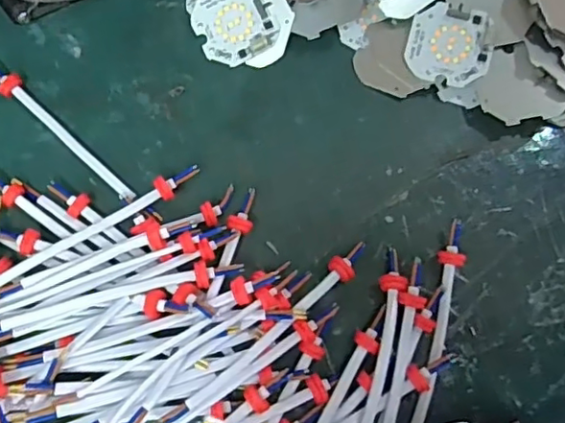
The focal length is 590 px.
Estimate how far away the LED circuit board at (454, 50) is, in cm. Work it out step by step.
Edge pixels: (404, 50), (493, 49)
Real size ≈ 5.1 cm
Apparent size = √((493 − 404)² + (50 − 49)²) = 89 px
Depth = focal length × real size / apparent size = 590 × 5.1 / 89 = 33.8 cm
